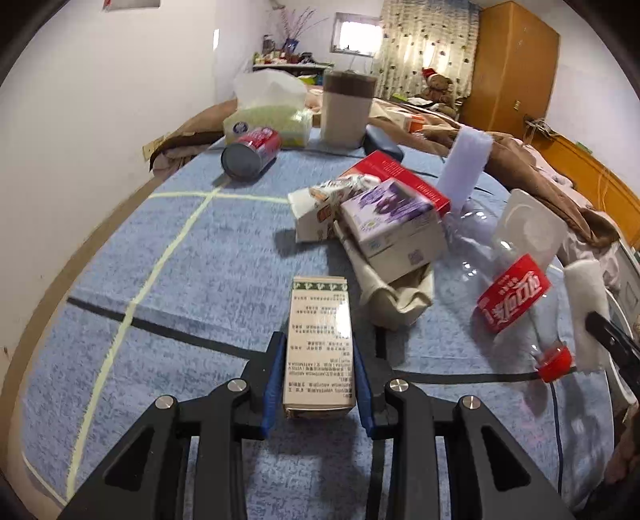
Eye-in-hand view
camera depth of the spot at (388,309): 12.3 cm.
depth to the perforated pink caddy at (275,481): Not found.
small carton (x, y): (320,343)
